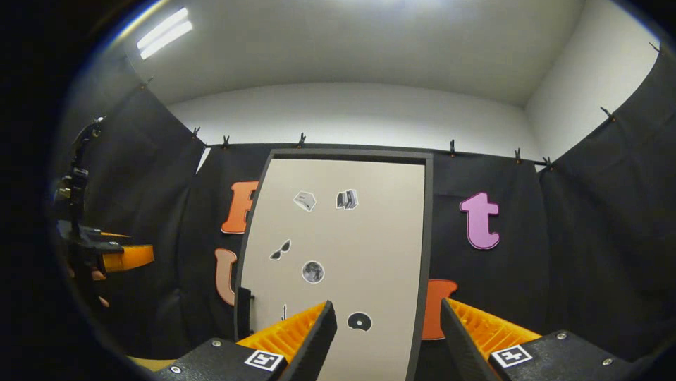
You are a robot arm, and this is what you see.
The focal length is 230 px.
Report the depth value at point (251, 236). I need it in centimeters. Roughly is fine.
38 centimeters.
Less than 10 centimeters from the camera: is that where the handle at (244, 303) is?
No.
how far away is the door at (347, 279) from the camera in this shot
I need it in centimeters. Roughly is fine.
32 centimeters.
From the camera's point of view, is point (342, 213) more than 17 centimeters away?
Yes.
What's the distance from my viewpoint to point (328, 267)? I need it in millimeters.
332 millimeters.
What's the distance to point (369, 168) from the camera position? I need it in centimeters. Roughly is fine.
40 centimeters.
